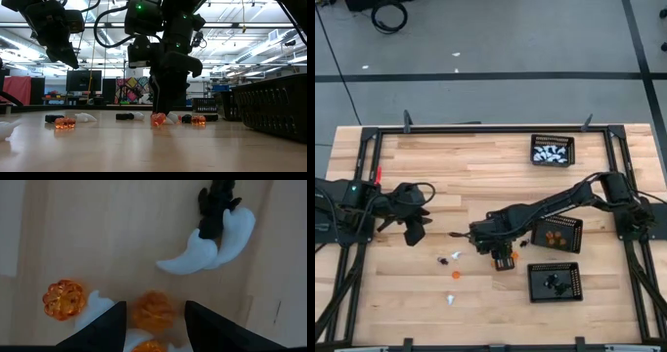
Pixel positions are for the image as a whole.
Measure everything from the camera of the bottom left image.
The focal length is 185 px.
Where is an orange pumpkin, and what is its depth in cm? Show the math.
Pixel: (152, 310)
Opposite edges: (132, 306), (174, 317)
Size in the image = sqrt((174 - 132)^2 + (317 - 306)^2) = 43 px
Real size: about 2.6 cm
Depth = focal length * real size / size in the image = 185 * 2.6 / 43 = 11.2 cm
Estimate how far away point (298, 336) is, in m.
0.110
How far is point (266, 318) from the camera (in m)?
0.109
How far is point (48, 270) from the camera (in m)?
0.110
